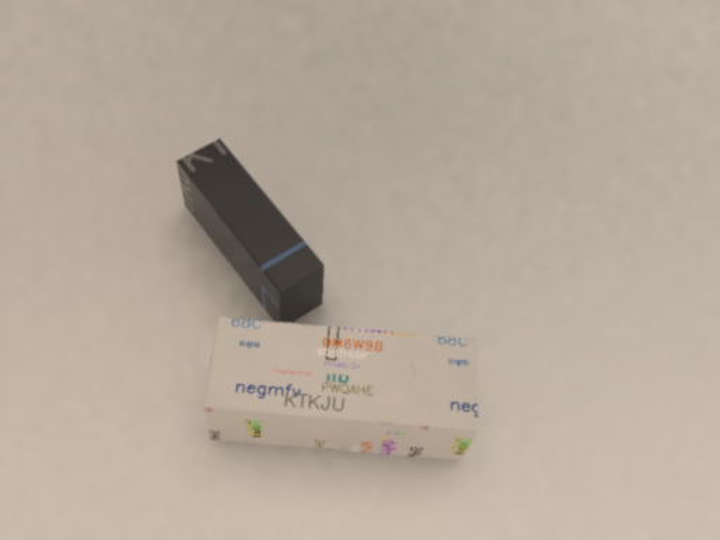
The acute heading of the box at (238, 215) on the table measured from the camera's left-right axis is 53 degrees.
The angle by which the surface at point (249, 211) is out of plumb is 90 degrees.
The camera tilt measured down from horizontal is 60 degrees.
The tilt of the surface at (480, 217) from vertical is 90 degrees.
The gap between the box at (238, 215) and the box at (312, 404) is 1.1cm.
